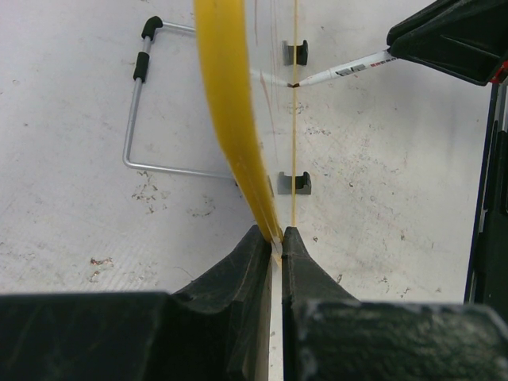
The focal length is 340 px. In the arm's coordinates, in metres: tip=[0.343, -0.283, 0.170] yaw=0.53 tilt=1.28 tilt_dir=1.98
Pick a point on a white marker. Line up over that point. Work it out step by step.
White marker: at (375, 59)
Spot straight below the gripper: (208, 277)
Gap right in the picture ≈ 0.100 m
Gap up in the picture ≈ 0.170 m
Picture right, in the arm's axes = (cos(yaw), sin(yaw)) = (cos(0.53), sin(0.53)) = (0.863, 0.506)
Picture up, in the arm's axes = (-sin(yaw), cos(yaw)) = (-0.506, 0.863)
Move = gap right * picture right + gap up * picture up = 0.100 * (0.863, 0.506) + 0.170 * (-0.506, 0.863) = (0.000, 0.197) m
Goal = tip + move = (0.343, -0.283) + (0.000, 0.197) = (0.343, -0.086) m
Length of the move = sqrt(0.000^2 + 0.197^2) = 0.197 m
Lined up before the move (within 0.02 m)? 0.197 >= 0.02, so no
